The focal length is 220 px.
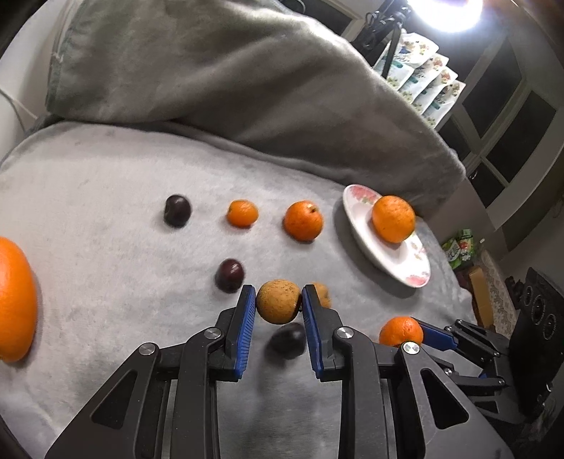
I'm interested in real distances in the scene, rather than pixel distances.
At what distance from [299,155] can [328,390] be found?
30.8 cm

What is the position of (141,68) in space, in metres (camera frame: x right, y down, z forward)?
(-0.161, -0.188, 0.163)

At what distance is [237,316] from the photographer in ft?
0.291

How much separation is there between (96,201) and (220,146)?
18.1 cm

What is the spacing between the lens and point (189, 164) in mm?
222

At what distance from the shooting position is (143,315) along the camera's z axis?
11.2 centimetres

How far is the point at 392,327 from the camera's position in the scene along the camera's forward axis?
5.66 inches

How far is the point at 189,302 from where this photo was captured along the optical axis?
0.135 meters

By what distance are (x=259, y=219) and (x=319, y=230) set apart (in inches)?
2.43

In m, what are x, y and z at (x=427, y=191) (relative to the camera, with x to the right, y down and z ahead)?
(0.354, -0.095, 0.445)

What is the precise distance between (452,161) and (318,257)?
1.435 feet

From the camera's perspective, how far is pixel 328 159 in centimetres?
34.5

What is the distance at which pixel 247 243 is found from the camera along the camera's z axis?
194 mm

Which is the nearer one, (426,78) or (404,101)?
(404,101)

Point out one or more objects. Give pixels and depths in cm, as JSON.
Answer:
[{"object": "big orange", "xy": [393, 219], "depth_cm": 28.2}, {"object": "grey blanket", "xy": [103, 219], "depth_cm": 13.4}, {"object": "small tangerine", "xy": [242, 213], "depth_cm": 19.3}, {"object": "dark plum", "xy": [287, 341], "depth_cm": 13.3}, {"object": "brown round fruit", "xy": [278, 301], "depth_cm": 11.6}, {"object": "larger tangerine", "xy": [303, 220], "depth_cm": 21.3}]

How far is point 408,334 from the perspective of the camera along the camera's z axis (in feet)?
0.439

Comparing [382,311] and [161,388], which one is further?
[382,311]

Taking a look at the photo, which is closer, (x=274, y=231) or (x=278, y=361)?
(x=278, y=361)
